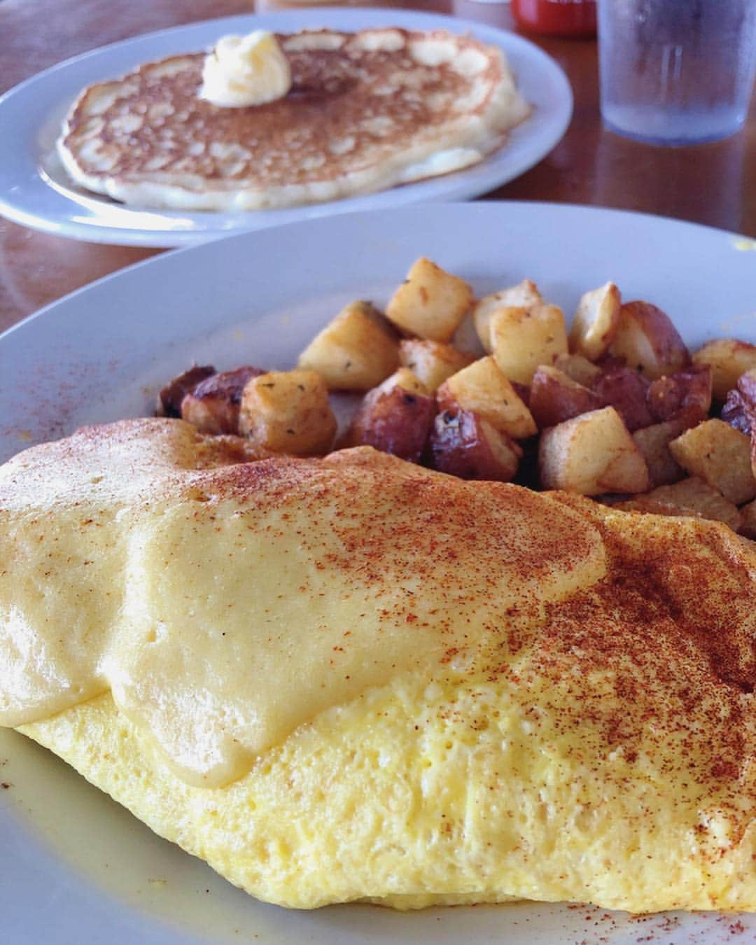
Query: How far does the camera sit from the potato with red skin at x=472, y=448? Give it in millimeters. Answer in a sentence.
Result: Seen from the camera, the potato with red skin at x=472, y=448 lies at a depth of 337 mm.
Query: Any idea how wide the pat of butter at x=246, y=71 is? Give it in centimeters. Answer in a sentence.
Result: The pat of butter at x=246, y=71 has a width of 3.1 cm.
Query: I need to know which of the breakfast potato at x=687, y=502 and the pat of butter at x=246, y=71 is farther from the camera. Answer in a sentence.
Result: In terms of distance to the camera, between the breakfast potato at x=687, y=502 and the pat of butter at x=246, y=71 the larger belongs to the pat of butter.
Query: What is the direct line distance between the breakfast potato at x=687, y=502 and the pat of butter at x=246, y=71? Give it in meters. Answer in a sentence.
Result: The distance separating the breakfast potato at x=687, y=502 and the pat of butter at x=246, y=71 is roughly 0.238 m.
